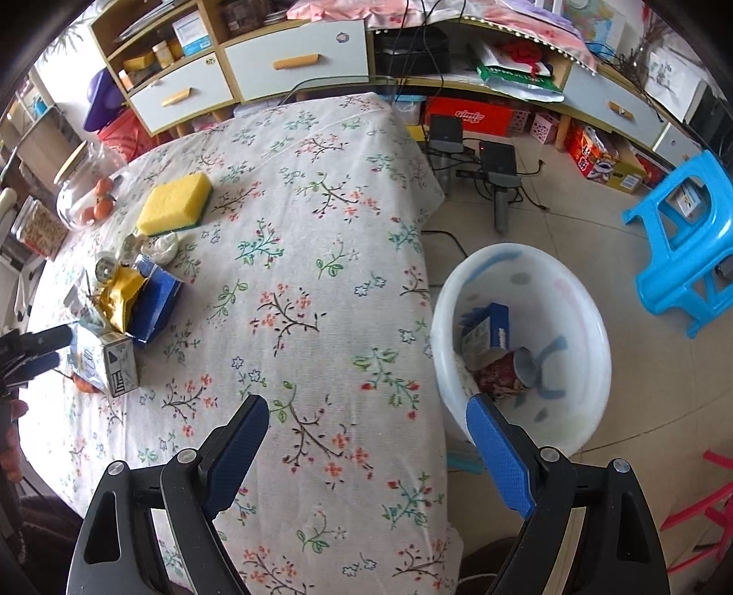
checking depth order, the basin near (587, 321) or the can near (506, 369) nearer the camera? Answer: The basin.
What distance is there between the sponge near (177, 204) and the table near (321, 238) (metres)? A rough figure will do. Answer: 0.16 meters.
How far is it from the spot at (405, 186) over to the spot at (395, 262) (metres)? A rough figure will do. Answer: 0.09 meters.
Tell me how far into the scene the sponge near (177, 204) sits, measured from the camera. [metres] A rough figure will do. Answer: 0.22 meters.
